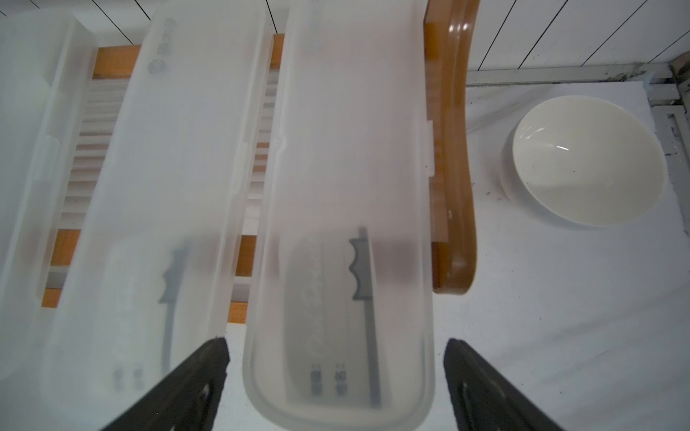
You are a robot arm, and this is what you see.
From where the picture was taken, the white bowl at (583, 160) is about twenty-five centimetres away.
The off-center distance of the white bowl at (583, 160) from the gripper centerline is twenty-five centimetres to the right.
